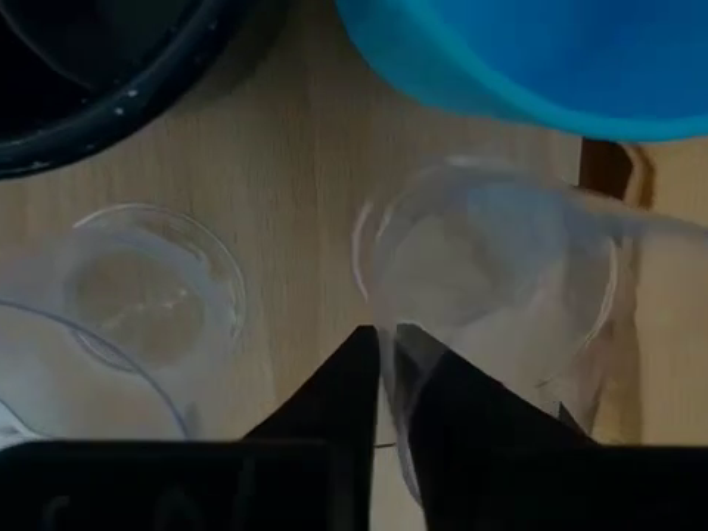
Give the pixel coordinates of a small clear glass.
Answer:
[543, 295]

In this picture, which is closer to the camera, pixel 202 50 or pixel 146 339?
pixel 202 50

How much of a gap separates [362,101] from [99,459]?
0.14 meters

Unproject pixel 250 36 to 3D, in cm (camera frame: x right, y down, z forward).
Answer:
(-3.2, -7.0, 14.5)

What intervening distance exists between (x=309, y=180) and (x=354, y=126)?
0.076ft

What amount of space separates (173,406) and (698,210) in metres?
0.22

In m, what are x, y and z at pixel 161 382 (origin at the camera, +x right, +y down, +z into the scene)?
(-0.073, 0.045, 0.180)

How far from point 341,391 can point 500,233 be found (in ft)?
0.39

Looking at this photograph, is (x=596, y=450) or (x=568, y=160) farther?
(x=568, y=160)

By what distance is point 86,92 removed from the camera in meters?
0.14

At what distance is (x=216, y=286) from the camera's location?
0.554ft

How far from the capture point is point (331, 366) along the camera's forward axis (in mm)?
82

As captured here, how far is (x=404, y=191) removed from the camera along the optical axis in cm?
16.4

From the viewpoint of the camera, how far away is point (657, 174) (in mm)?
183

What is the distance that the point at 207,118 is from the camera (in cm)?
15.1

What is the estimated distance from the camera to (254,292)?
6.73 inches

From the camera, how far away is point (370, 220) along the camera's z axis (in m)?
0.17

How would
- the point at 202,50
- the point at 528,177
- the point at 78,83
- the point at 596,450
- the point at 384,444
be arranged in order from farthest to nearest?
1. the point at 384,444
2. the point at 528,177
3. the point at 78,83
4. the point at 202,50
5. the point at 596,450
